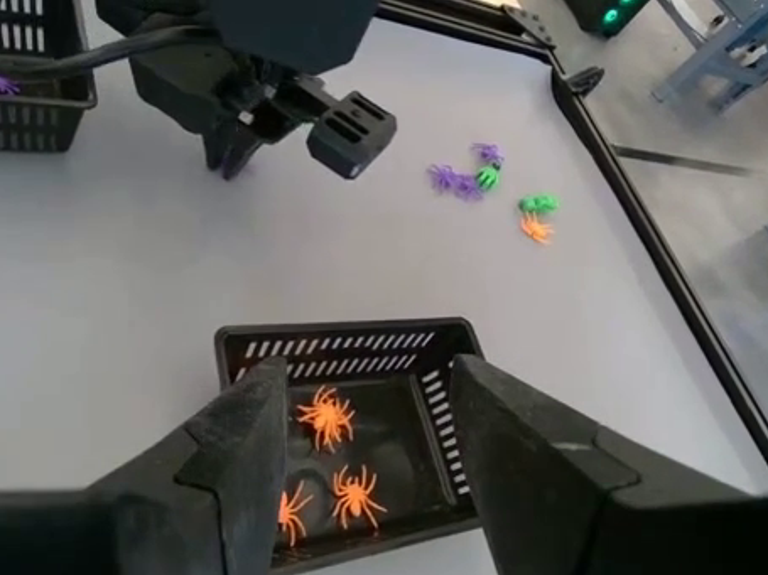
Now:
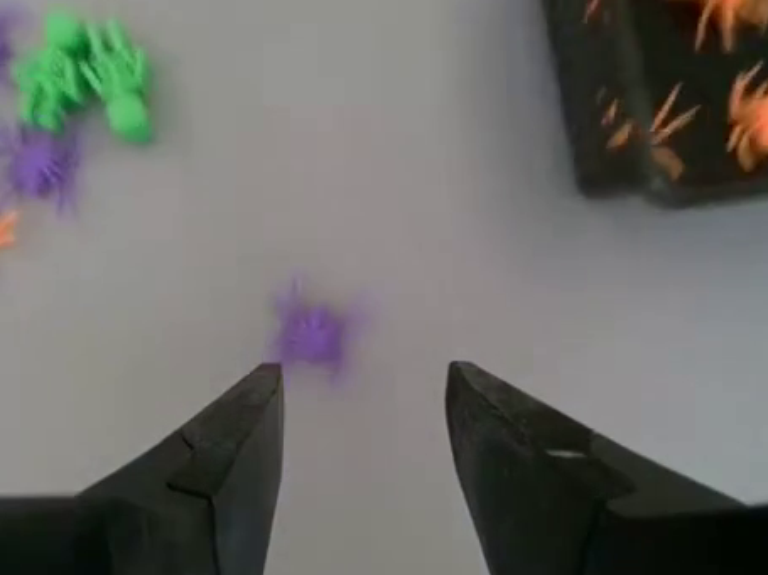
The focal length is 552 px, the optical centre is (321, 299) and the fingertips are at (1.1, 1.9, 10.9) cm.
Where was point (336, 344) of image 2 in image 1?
out of view
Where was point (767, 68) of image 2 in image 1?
[351, 469]
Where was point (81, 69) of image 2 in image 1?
out of view
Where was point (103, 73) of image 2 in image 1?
out of view
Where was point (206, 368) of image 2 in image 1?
out of view
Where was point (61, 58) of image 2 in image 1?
out of view
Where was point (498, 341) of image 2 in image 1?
out of view
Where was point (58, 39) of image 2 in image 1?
out of view
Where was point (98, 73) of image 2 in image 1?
out of view
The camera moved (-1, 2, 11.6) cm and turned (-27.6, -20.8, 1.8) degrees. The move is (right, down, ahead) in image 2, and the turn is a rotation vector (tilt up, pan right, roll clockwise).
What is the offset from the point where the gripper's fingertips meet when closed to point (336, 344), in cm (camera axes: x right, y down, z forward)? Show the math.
Same point in image 1: out of view, so can't triangulate
Estimated depth ≈ 17.6 cm
Right of the camera = (x - centre x) × depth / focal length = (336 - 321) × 17.6 / 552 = 0.5 cm
Down from the camera = (y - centre y) × depth / focal length = (344 - 299) × 17.6 / 552 = 1.4 cm
From the fingertips = (right, down, depth) - fingertips = (0.5, 1.4, 17.6) - (1.1, 1.9, 10.9) = (-0.6, -0.5, 6.7) cm
Between the fingers? no
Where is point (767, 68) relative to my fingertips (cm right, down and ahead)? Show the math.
Same point in image 1: (351, 469)
Lens distortion: small
Without the rotation = (351, 469) rotated by (27.6, 20.8, -1.8) degrees = (567, 192)
Parallax in x = 567 - 767 = -200 px
Pixels from centre = 567 - 321 = 246 px
Depth = (focal length × move right - pixels from centre × move ahead) / parallax = (552 × (-1) - 246 × 11.6) / (-200) = (-552 - 2853.6) / (-200) = -3405.6 / (-200) = 17.0 cm
Right of the camera ≈ 13.9 cm
Down from the camera ≈ -7.2 cm
From the fingertips = (right, down, depth) - fingertips = (13.9, -7.2, 17.0) - (1.1, 1.9, 10.9) = (12.8, -9.1, 6.1) cm
Between the fingers? no
